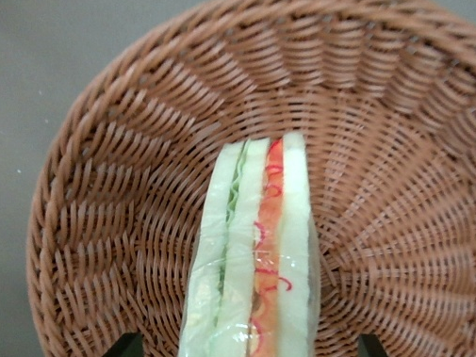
How far do the arm's fingertips sit from the sandwich @ [253, 312] (inches)?
1.3 inches
